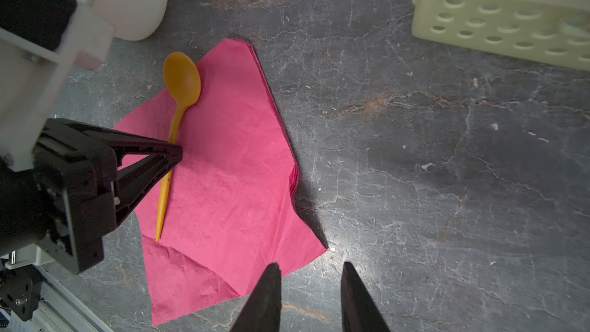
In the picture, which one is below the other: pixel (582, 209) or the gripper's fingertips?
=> the gripper's fingertips
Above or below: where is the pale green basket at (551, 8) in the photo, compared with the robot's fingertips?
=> above
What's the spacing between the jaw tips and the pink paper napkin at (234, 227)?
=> 13.1 cm
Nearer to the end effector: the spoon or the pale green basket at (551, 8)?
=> the pale green basket
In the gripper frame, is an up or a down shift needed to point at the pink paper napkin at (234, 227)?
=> down
